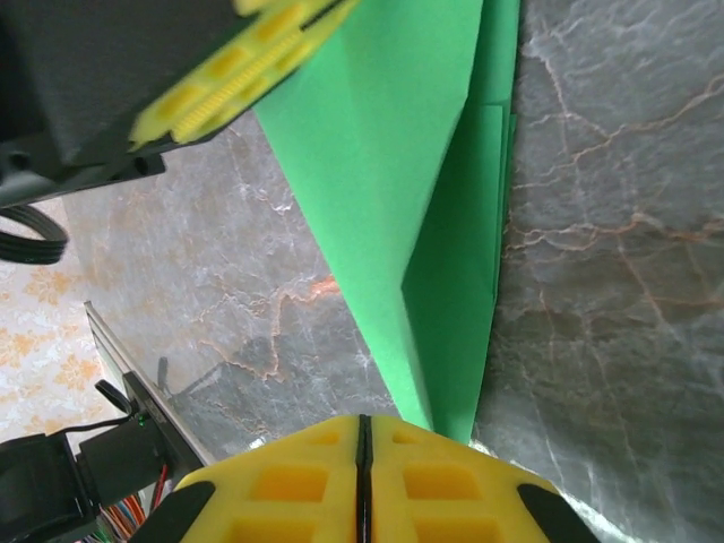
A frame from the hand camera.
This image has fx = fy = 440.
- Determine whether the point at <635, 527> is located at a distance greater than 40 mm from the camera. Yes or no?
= Yes.
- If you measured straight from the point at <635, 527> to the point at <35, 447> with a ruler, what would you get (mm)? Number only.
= 421
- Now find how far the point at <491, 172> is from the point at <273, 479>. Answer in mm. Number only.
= 66
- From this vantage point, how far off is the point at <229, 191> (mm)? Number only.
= 176
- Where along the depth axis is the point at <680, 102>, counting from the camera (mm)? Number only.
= 61
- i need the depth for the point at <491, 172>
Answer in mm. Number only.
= 84
